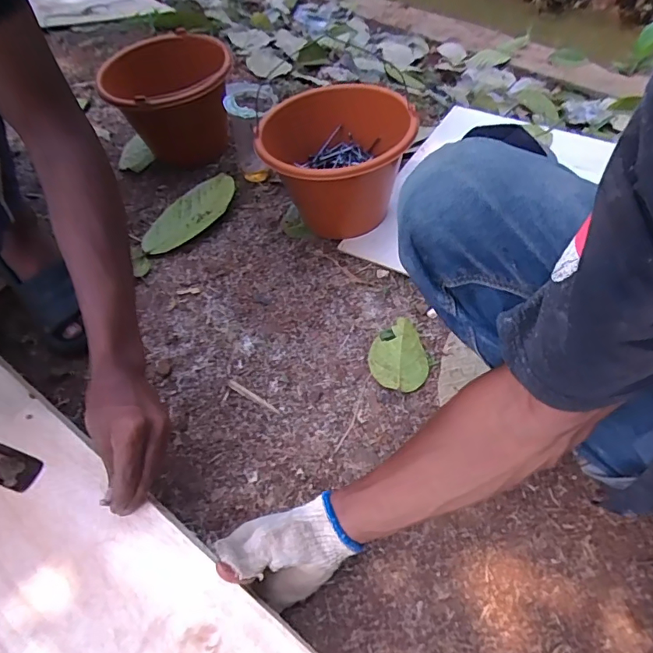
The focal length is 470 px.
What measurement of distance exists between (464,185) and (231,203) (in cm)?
61.3

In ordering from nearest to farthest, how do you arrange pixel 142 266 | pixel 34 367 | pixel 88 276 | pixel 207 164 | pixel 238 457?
pixel 88 276, pixel 238 457, pixel 34 367, pixel 142 266, pixel 207 164

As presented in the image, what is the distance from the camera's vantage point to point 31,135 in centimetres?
44.1

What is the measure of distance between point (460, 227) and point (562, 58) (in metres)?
2.335

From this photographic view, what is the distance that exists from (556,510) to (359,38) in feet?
7.323

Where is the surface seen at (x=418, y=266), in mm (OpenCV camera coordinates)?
(68, -44, 347)

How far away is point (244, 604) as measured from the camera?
414 millimetres

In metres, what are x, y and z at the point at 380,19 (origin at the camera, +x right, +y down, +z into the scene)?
(0.268, -1.521, 2.336)

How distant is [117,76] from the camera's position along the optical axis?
0.775m

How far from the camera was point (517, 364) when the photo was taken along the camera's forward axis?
33.6 cm

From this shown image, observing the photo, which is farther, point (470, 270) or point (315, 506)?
point (315, 506)

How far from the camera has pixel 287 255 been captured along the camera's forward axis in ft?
2.592

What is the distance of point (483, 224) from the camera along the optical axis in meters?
0.311

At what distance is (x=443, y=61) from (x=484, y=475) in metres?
2.260

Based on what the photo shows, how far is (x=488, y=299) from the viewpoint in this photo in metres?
0.341

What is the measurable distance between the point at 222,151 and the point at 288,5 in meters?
1.660

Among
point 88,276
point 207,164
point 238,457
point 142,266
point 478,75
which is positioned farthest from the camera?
point 478,75

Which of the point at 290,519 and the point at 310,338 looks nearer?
the point at 290,519

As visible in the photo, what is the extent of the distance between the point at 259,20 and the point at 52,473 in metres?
1.954

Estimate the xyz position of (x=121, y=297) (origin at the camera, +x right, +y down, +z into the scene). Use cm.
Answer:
(-21.4, -3.1, 49.4)

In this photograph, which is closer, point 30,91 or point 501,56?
point 30,91

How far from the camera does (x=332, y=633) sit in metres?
0.473

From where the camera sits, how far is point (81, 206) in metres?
0.461
